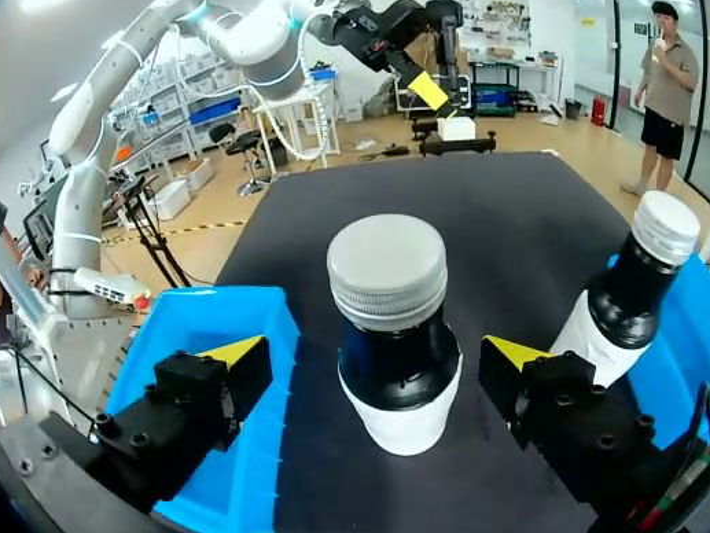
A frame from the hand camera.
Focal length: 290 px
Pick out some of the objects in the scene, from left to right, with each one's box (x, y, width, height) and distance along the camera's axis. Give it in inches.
1. white shelving rack: [111, 52, 128, 121]; 125.7 in
2. white storage bin: [154, 180, 37, 41]; 86.7 in
3. white box: [185, 158, 29, 34]; 104.0 in
4. blue plastic bin: [190, 98, 50, 27]; 131.3 in
5. black office chair: [209, 124, 60, 72]; 86.4 in
6. black and white bottle: [327, 214, 136, 242]; 4.0 in
7. white box: [343, 106, 20, 16]; 148.7 in
8. white box: [438, 117, 39, 24]; 91.7 in
9. red fire extinguisher: [591, 96, 15, 30]; 118.6 in

